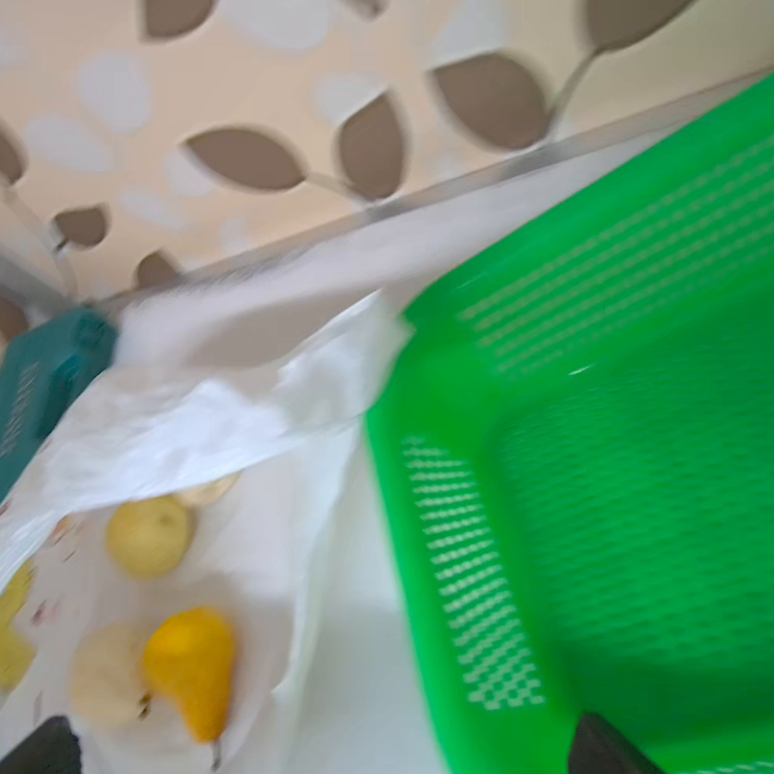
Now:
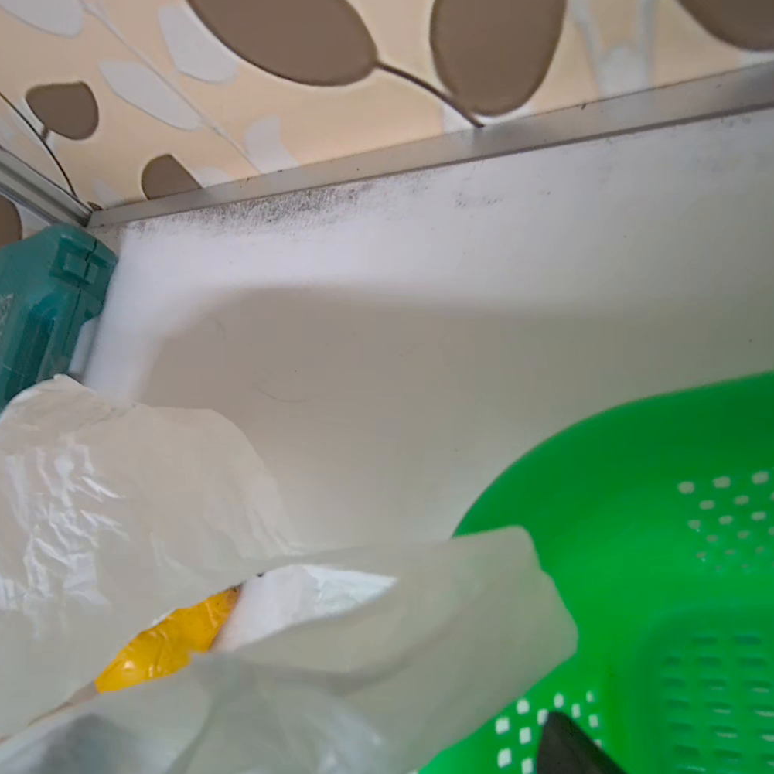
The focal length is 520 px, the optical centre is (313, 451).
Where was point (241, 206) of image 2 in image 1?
[216, 278]
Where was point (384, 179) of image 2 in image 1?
[316, 244]
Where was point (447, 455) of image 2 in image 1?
hidden
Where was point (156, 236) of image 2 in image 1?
[151, 309]
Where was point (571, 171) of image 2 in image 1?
[425, 221]
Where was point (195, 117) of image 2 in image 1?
[184, 219]
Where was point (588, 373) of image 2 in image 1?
hidden
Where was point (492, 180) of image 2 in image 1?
[382, 233]
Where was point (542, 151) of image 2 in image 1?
[408, 213]
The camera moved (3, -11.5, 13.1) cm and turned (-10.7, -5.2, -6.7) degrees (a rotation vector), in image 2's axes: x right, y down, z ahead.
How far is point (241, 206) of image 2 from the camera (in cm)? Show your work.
Match in image 1: (216, 278)
Lens distortion: small, but non-square pixels can throw off triangulation
Depth by eye: about 41.2 cm
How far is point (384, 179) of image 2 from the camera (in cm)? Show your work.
Match in image 1: (316, 244)
Lens distortion: small, but non-square pixels can throw off triangulation
Depth by eye: about 33.1 cm
